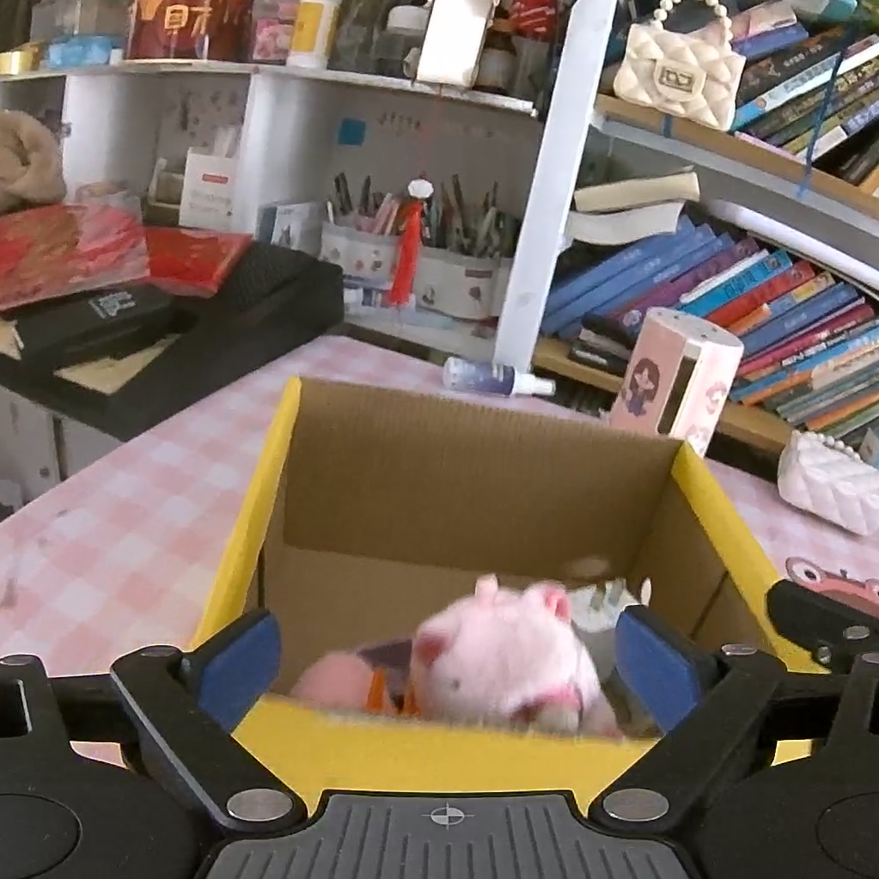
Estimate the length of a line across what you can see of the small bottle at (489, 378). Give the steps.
Actual span ≈ 12.0 cm
Edges: (443, 371), (555, 390)
Span in pixels = sqrt((555 - 443)^2 + (390 - 371)^2) = 114 px
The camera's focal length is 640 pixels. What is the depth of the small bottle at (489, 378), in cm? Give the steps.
Distance from the camera = focal length * actual span / span in pixels = 640 * 12.0 / 114 = 67.4 cm
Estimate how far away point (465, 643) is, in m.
0.193
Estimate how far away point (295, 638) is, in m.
0.332
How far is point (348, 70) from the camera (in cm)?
70.4
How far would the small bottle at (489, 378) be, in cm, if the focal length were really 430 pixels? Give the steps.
Distance from the camera = focal length * actual span / span in pixels = 430 * 12.0 / 114 = 45.3 cm
